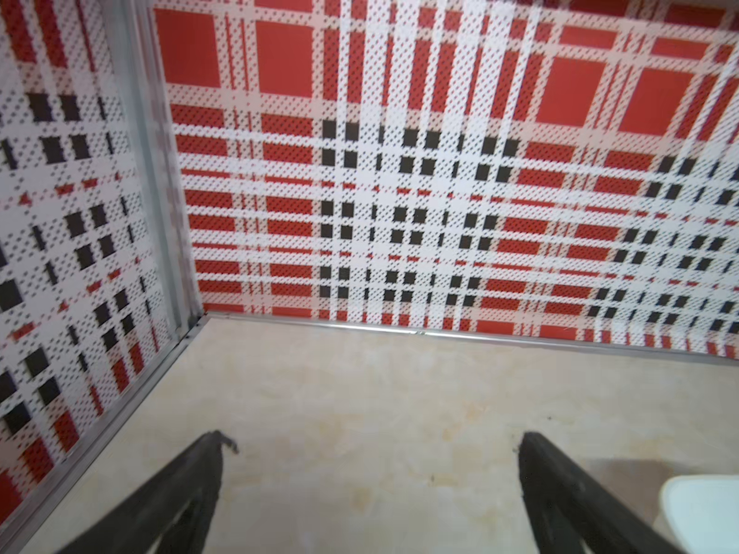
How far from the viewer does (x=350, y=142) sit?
41.5 cm

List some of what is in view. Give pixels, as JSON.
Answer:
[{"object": "bin", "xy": [736, 513]}]

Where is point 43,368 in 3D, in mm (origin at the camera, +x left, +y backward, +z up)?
(314, -292, -82)

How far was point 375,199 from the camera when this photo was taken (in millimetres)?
448

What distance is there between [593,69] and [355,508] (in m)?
0.526

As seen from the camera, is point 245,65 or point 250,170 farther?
point 250,170

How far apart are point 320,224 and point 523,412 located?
0.350 m

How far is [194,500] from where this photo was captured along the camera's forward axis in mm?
82

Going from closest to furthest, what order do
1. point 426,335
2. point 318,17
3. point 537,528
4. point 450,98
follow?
point 537,528, point 318,17, point 450,98, point 426,335

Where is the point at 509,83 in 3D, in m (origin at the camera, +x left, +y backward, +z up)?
(-0.176, -0.390, 0.228)

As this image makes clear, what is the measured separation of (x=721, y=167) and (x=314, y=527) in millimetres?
660

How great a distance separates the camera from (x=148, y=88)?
368 mm

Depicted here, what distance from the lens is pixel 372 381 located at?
0.403 m

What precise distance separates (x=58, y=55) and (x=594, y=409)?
2.178 feet

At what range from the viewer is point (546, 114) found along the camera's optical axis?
406 millimetres

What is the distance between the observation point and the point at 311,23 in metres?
0.359

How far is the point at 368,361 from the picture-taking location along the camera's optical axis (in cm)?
43.6
